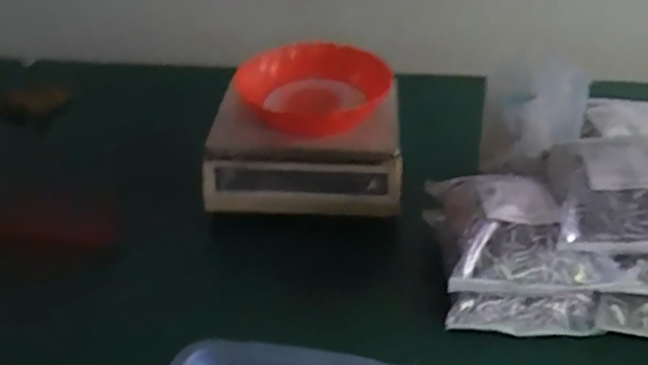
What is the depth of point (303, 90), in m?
0.83
